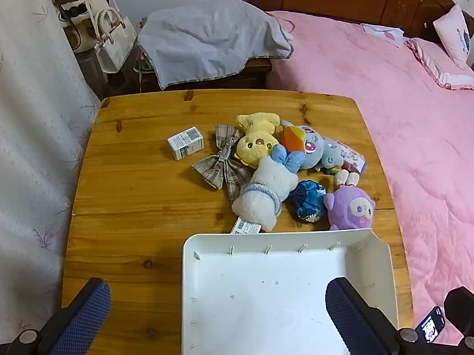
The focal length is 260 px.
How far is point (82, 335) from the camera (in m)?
0.077
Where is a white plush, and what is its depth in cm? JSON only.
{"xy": [263, 198], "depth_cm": 36.1}
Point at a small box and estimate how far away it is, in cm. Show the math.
Position in the image: (185, 143)
Edges: (170, 150), (201, 135)
Apparent size = √((201 - 170)² + (150 - 135)²) = 34 px
Real size ≈ 5.9 cm
Depth = focal length × real size / apparent size = 260 × 5.9 / 34 = 45.1 cm
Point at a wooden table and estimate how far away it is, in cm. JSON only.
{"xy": [128, 219], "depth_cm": 40.1}
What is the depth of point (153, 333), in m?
0.335
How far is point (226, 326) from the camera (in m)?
0.337
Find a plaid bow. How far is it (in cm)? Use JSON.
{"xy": [221, 161], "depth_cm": 41.9}
